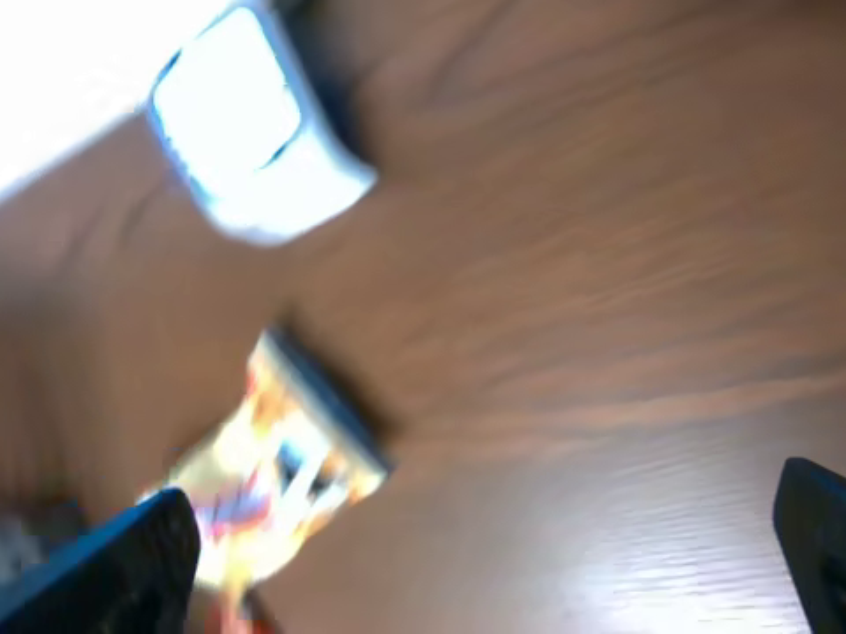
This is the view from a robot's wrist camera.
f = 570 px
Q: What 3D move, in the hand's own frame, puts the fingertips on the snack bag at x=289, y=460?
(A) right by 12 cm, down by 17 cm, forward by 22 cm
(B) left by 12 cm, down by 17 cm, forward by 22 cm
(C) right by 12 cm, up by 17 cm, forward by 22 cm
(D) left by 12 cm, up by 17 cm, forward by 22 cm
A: B
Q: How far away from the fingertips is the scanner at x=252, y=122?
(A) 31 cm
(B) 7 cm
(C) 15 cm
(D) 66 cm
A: A
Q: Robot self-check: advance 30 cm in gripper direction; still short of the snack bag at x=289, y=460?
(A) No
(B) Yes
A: A
